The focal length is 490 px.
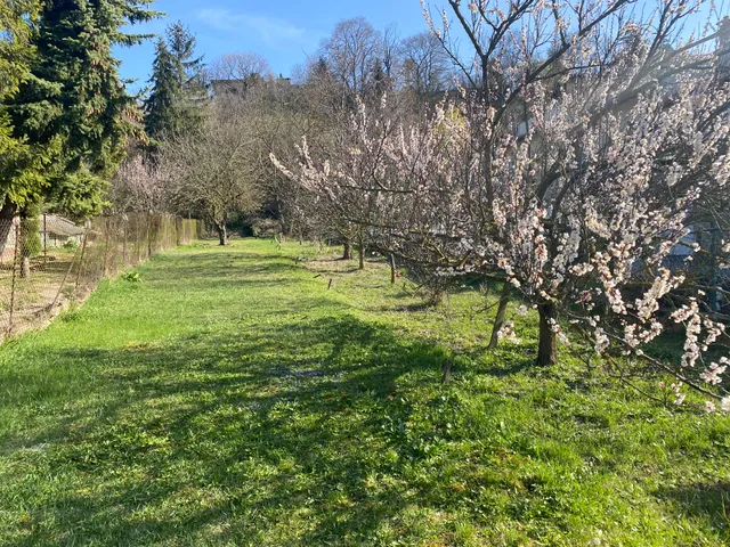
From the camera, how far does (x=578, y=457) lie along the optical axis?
12.7ft

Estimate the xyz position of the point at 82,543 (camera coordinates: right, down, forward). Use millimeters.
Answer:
(-1597, 1526, 2748)

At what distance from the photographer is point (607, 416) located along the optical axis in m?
4.63

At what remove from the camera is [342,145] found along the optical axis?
9672 millimetres

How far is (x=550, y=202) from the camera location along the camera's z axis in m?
5.45

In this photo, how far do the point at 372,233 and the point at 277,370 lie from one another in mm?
2255

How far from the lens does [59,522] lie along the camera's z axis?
116 inches

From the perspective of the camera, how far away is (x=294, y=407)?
486 cm

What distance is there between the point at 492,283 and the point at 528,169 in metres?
8.08

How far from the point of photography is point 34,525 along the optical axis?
2.90 m

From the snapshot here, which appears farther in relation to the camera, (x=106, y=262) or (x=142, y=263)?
(x=142, y=263)

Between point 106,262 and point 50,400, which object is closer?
point 50,400

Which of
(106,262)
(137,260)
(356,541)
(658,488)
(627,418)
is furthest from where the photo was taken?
(137,260)

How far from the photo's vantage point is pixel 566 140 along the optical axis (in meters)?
4.57

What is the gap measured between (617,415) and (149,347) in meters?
6.05

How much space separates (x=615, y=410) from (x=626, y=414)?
0.10 m

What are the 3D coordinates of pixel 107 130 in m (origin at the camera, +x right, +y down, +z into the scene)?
(-8.18, -4.55, 15.45)

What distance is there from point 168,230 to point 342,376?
21413mm

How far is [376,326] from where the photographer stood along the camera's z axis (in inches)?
332

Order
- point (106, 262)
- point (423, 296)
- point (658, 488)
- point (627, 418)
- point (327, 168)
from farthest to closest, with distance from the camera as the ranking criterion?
point (106, 262)
point (423, 296)
point (327, 168)
point (627, 418)
point (658, 488)

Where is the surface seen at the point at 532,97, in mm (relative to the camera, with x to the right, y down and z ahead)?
(1839, -1940, 5348)

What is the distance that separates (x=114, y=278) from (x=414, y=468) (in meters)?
11.9

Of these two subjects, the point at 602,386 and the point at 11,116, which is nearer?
the point at 602,386
